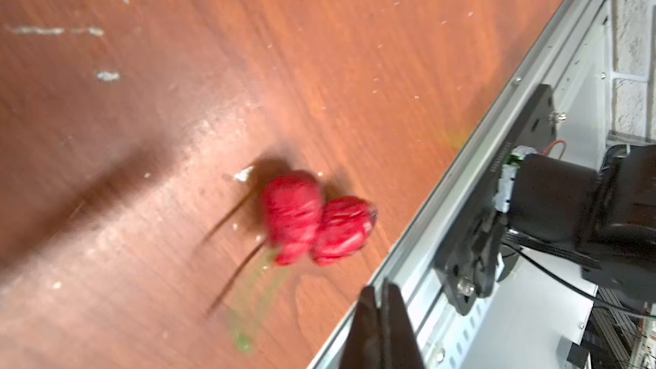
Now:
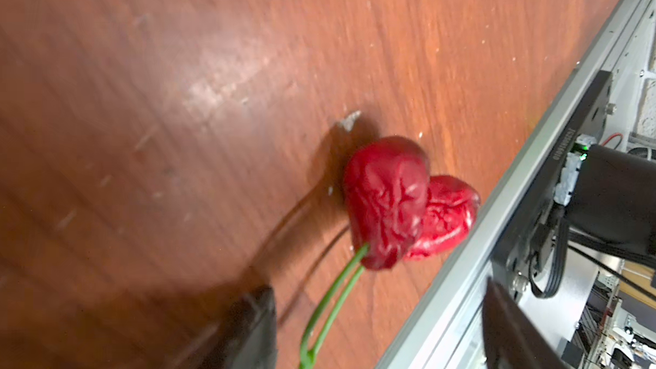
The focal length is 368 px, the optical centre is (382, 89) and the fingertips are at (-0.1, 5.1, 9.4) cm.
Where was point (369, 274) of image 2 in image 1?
[288, 288]
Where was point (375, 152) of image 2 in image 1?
[271, 190]
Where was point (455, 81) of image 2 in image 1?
[349, 127]
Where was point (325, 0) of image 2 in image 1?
[204, 97]
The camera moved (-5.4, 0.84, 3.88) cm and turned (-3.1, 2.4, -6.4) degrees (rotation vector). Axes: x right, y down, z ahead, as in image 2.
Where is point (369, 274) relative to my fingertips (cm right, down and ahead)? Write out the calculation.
In image 1: (288, 288)
Lens distortion: small
Corrected for the turn = (288, 288) rotated by (3.1, -2.4, 6.4) degrees = (254, 253)
Shift in x = 254 - 369 = -115 px
Pixels from centre = 254 - 382 = -128 px
Depth = (focal length * move right - pixels from centre * move ahead) / shift = (368 * (-5.4) - (-128) * 3.88) / (-115) = (-1987.2 - (-496.64)) / (-115) = -1490.56 / (-115) = 13.0 cm
Right of the camera ~ -0.4 cm
Down from the camera ~ 6.1 cm
Offset = (right, down, depth) - fingertips = (-0.4, 6.1, 13.0) - (-0.1, 5.1, 9.4) = (-0.3, 1.0, 3.6) cm
Between the fingers? no
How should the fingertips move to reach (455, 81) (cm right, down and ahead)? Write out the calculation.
In image 1: (349, 127)
Lens distortion: small
Corrected for the turn = (349, 127) rotated by (3.1, -2.4, 6.4) degrees = (331, 102)
Shift in x = 331 - 455 = -124 px
Pixels from centre = 331 - 382 = -51 px
Depth = (focal length * move right - pixels from centre * move ahead) / shift = (368 * (-5.4) - (-51) * 3.88) / (-124) = (-1987.2 - (-197.88)) / (-124) = -1789.32 / (-124) = 14.4 cm
Right of the camera = (x - centre x) * depth / focal length = (455 - 382) * 14.4 / 368 = 2.9 cm
Down from the camera = (y - centre y) * depth / focal length = (81 - 89) * 14.4 / 368 = -0.3 cm
Offset = (right, down, depth) - fingertips = (2.9, -0.3, 14.4) - (-0.1, 5.1, 9.4) = (3.0, -5.4, 5.0) cm
Between the fingers? no
